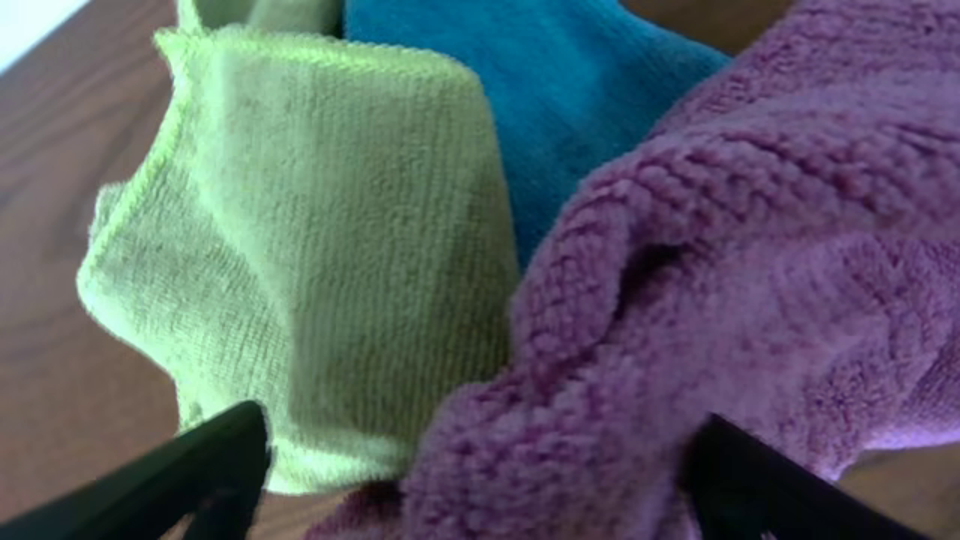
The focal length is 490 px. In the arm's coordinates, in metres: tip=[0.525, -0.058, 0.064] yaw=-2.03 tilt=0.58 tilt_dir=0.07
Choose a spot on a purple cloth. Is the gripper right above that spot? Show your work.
Purple cloth: at (738, 293)
Spot straight below the gripper: (474, 446)
Offset right in the image ≈ 0.047 m
Offset up in the image ≈ 0.030 m
Image right, in the arm's axes = (cos(yaw), sin(yaw)) = (cos(-2.03), sin(-2.03)) = (-0.443, -0.896)
Image up, in the arm's axes = (-sin(yaw), cos(yaw)) = (0.896, -0.443)
Move = offset right × image right + offset up × image up = 0.047 × (-0.443, -0.896) + 0.030 × (0.896, -0.443) = (0.006, -0.055) m
Target = tip + move = (0.525, -0.058) + (0.006, -0.055) = (0.531, -0.113) m
Length of the move = √(0.006² + (-0.055)²) = 0.055 m
Lined up (within 0.02 m)? 0.055 ≥ 0.02, so no
